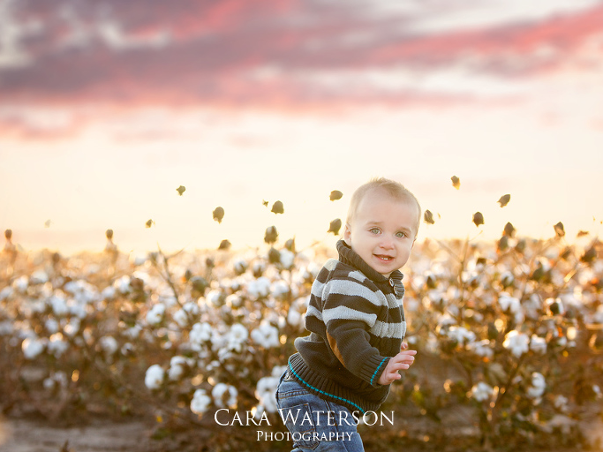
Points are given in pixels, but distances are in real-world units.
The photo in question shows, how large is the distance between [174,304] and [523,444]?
2.81 m

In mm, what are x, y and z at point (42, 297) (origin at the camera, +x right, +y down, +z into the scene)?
(-2623, 730, 6014)

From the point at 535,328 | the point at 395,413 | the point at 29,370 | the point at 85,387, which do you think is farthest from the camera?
the point at 29,370

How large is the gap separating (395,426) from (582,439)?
1414 millimetres

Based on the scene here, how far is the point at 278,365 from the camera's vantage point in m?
4.14

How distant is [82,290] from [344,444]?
3882 millimetres

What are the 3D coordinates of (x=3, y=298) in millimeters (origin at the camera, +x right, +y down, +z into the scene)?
(-3106, 759, 6175)

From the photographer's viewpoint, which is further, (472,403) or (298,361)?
(472,403)

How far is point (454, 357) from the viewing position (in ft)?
13.1

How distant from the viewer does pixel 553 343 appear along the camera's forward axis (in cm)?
395

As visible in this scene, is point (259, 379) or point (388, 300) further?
point (259, 379)

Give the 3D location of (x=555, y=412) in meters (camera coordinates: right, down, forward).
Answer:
(1.92, 1.41, 4.46)

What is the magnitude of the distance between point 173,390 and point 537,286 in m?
3.04

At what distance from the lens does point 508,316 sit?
157 inches

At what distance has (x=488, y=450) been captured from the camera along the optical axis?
13.4ft

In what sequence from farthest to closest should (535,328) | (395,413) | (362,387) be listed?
1. (395,413)
2. (535,328)
3. (362,387)

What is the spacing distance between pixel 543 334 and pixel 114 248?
3.33 m

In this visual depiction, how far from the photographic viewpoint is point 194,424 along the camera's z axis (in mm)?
4181

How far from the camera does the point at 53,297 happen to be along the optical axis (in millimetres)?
5501

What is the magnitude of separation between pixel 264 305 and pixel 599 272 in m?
4.29

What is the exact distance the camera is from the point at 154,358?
22.2ft

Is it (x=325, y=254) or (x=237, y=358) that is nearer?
(x=237, y=358)

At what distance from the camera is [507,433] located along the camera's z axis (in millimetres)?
4282
